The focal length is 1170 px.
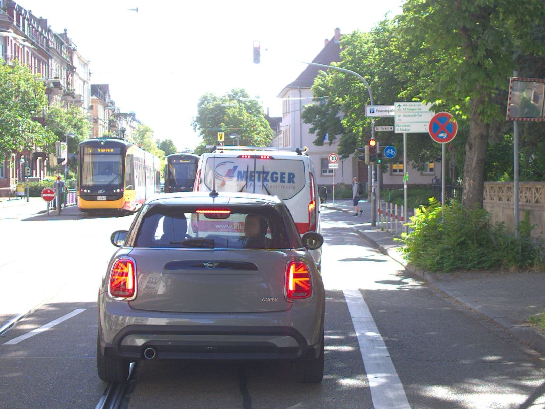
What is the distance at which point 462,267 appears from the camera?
65.3ft

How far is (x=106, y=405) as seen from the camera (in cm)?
809

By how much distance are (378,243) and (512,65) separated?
1093 cm

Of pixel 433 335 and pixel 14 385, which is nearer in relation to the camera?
pixel 14 385

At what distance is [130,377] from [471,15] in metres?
13.0

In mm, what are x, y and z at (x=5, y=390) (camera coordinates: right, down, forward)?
(-1959, 1356, 8561)

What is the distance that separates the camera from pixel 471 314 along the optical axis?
578 inches

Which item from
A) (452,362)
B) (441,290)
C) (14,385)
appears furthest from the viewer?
(441,290)

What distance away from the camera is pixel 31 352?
34.2ft

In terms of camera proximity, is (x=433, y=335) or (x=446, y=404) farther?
(x=433, y=335)

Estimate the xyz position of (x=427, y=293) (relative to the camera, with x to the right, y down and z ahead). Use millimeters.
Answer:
(2294, 1310, 17268)

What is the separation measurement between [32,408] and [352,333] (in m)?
4.94

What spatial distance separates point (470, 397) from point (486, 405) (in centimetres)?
24

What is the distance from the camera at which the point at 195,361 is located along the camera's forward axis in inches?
322

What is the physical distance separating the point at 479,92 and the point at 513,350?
1042 cm

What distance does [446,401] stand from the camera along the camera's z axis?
842 cm

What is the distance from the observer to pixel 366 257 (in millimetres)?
25367

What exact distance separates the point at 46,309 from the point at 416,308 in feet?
15.3

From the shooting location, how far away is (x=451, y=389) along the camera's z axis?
8949mm

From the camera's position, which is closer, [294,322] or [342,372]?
[294,322]

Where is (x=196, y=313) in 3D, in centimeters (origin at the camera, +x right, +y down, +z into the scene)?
(-54, 77, 831)

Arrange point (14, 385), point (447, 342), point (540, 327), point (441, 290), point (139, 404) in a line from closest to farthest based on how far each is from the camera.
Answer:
point (139, 404) < point (14, 385) < point (447, 342) < point (540, 327) < point (441, 290)

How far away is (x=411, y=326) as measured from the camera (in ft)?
42.9
